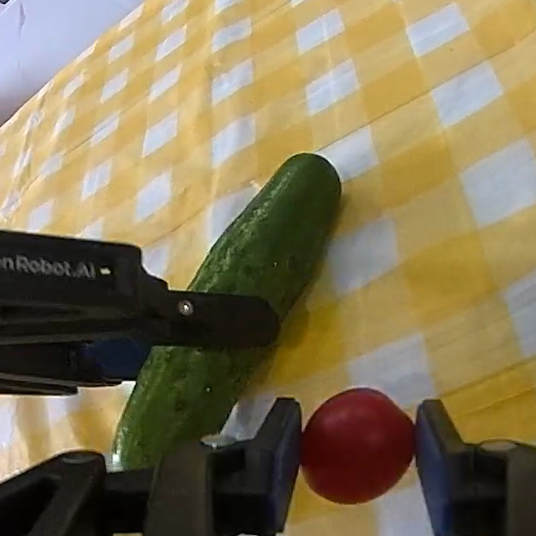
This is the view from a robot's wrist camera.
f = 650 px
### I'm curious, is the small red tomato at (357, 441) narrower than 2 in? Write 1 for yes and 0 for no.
1

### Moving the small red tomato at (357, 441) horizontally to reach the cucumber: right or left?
Left

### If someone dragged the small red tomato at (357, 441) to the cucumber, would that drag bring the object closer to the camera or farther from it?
Farther

